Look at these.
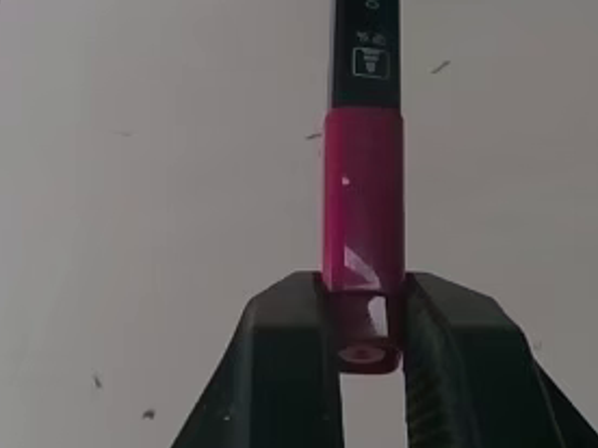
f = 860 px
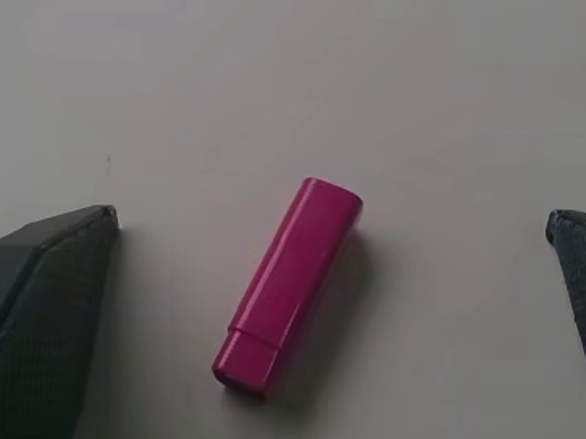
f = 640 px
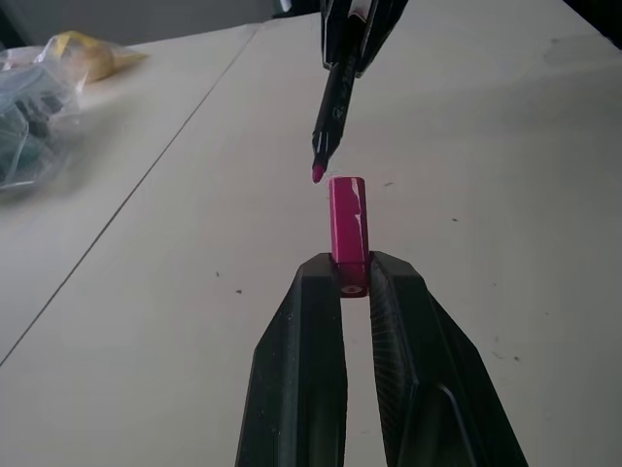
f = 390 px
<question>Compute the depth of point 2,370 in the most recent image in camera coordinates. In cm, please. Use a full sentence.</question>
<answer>From where the picture was taken, point 2,370 in the most recent image is about 18.5 centimeters away.</answer>
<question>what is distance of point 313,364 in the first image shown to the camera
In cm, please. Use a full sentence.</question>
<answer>Relative to the camera, point 313,364 in the first image shown sits at a depth of 7.5 centimeters.</answer>
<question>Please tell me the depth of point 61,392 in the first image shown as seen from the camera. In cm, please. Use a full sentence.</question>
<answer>Relative to the camera, point 61,392 in the first image shown sits at a depth of 19.8 centimeters.</answer>
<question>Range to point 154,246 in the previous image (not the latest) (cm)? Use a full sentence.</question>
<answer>The distance from the camera to point 154,246 in the previous image (not the latest) is 10.0 centimeters.</answer>
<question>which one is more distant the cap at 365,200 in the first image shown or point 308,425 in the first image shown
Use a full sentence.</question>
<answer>From the camera's viewpoint, the farther of the cap at 365,200 in the first image shown and point 308,425 in the first image shown is the cap at 365,200 in the first image shown.</answer>
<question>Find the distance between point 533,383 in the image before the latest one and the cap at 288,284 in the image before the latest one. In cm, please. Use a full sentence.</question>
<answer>Point 533,383 in the image before the latest one and the cap at 288,284 in the image before the latest one are 4.0 centimeters apart.</answer>
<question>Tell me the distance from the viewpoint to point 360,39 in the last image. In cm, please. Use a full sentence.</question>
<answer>Point 360,39 in the last image lies at roughly 15.9 centimeters from the camera.</answer>
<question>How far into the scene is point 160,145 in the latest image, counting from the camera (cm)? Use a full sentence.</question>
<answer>The camera is separated from point 160,145 in the latest image by 32.6 centimeters.</answer>
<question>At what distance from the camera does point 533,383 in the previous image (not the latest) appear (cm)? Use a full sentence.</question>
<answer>In camera coordinates, point 533,383 in the previous image (not the latest) has a depth of 9.5 centimeters.</answer>
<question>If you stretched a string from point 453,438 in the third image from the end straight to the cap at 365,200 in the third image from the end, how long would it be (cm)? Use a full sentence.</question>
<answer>Between point 453,438 in the third image from the end and the cap at 365,200 in the third image from the end, the distance is 3.8 centimeters.</answer>
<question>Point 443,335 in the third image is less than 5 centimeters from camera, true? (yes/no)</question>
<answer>no</answer>
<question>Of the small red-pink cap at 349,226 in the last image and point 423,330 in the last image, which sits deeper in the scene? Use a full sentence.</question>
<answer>Between the small red-pink cap at 349,226 in the last image and point 423,330 in the last image, the object deeper in the scene is the small red-pink cap at 349,226 in the last image.</answer>
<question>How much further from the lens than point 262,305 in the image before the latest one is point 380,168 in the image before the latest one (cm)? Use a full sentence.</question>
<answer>Subtracting the depth of point 262,305 in the image before the latest one from that of point 380,168 in the image before the latest one gives 2.0 centimeters.</answer>
